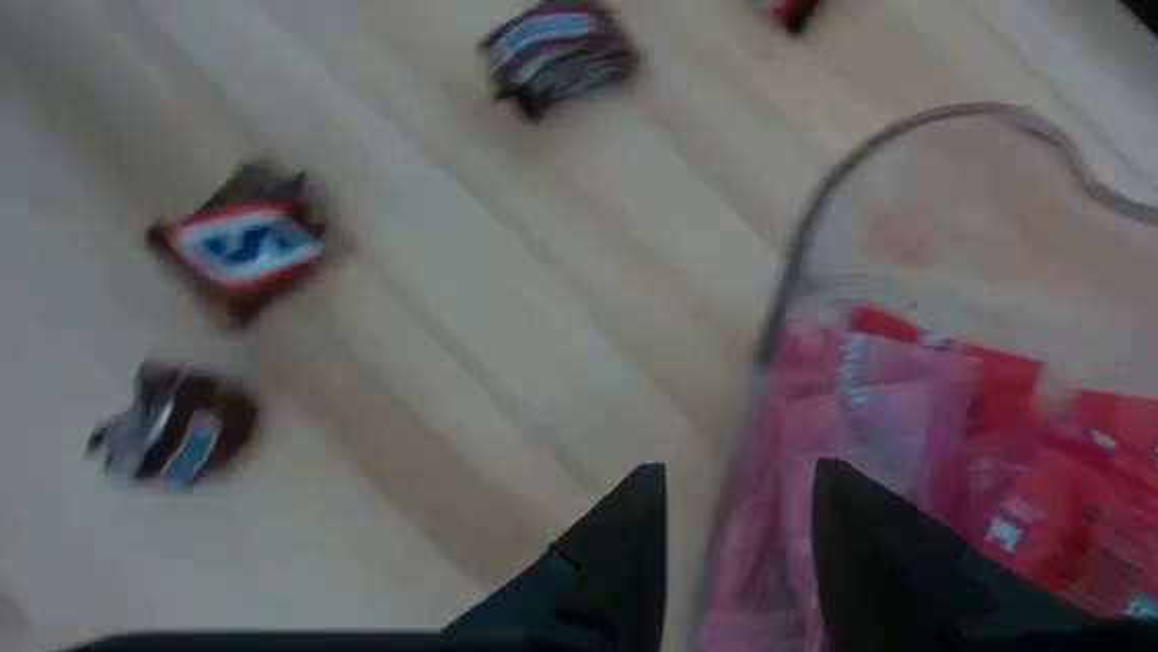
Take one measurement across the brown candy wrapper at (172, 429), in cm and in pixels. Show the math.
Physical size: about 3.4 cm
Opposite edges: (160, 480), (188, 368)
Size in pixels = sqrt((188 - 160)^2 + (480 - 368)^2) = 115 px
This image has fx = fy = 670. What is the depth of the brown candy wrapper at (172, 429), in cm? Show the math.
Distance = focal length * physical size / size in pixels = 670 * 3.4 / 115 = 19.8 cm
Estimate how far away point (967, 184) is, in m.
0.209
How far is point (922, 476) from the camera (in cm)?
17.6
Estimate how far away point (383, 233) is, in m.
0.215
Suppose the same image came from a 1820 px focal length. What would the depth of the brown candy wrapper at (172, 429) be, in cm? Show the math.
Distance = focal length * physical size / size in pixels = 1820 * 3.4 / 115 = 53.8 cm
